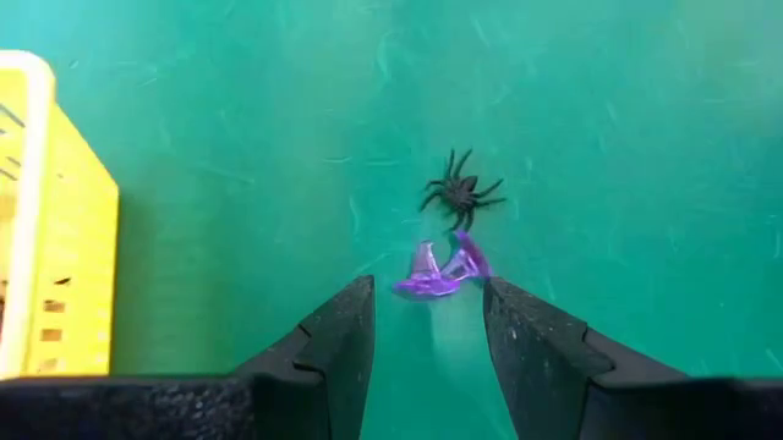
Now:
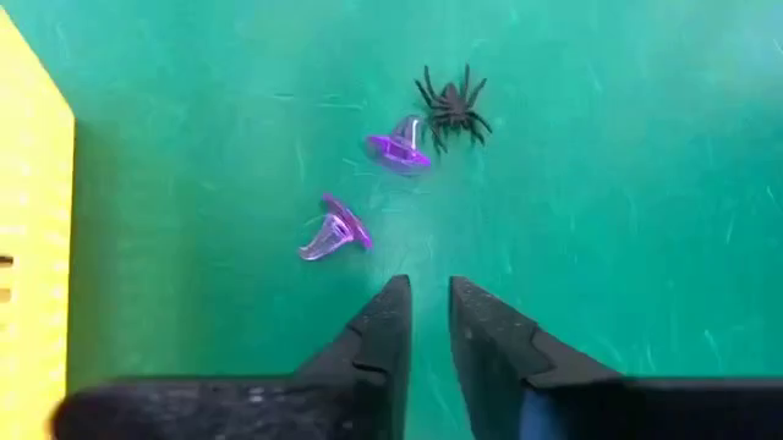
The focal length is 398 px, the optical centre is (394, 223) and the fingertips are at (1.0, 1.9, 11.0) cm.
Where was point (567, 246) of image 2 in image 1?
[610, 277]
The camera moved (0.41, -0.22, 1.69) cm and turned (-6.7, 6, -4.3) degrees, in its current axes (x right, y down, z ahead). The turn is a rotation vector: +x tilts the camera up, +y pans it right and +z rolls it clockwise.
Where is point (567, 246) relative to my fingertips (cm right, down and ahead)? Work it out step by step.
Match in image 1: (610, 277)
Lens distortion: small, but the point shifts too little to triangulate reliably
Depth ~ 15.4 cm
Right of the camera = (x - centre x) * depth / focal length = (567 - 394) * 15.4 / 398 = 6.7 cm
Down from the camera = (y - centre y) * depth / focal length = (246 - 223) * 15.4 / 398 = 0.9 cm
Offset = (right, down, depth) - fingertips = (6.7, 0.9, 15.4) - (1.0, 1.9, 11.0) = (5.7, -1.0, 4.4) cm
If I closed now, would that point be between the fingertips? no
